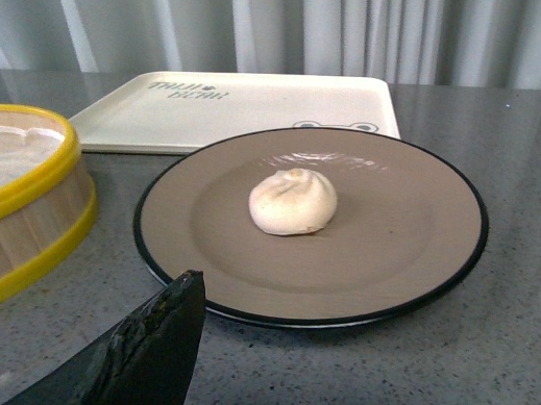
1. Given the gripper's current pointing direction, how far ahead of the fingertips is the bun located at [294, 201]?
147 millimeters or so.
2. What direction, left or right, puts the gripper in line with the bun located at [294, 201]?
For the bun located at [294, 201], it's left.
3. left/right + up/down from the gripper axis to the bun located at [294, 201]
Move 31 millimeters to the left and 67 millimeters down.
